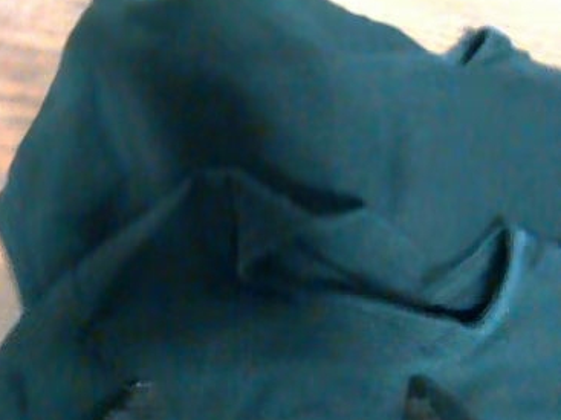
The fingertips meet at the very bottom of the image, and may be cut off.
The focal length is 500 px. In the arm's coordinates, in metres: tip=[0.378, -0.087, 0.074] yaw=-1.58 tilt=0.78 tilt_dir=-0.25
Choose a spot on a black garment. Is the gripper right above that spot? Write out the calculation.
Black garment: at (323, 213)
Going straight down, the gripper lands at: (212, 394)
Error right in the image ≈ 0.038 m
Error up in the image ≈ 0.065 m
Image right, in the arm's axes = (cos(yaw), sin(yaw)) = (cos(-1.58), sin(-1.58)) = (-0.009, -1.000)
Image up, in the arm's axes = (-sin(yaw), cos(yaw)) = (1.000, -0.009)
Move = error right × image right + error up × image up = 0.038 × (-0.009, -1.000) + 0.065 × (1.000, -0.009) = (0.065, -0.039) m
New position = tip + move = (0.378, -0.087) + (0.065, -0.039) = (0.443, -0.126) m
Length of the move = √(0.065² + (-0.039)²) = 0.076 m
Lined up (within 0.02 m)? 0.076 ≥ 0.02, so no
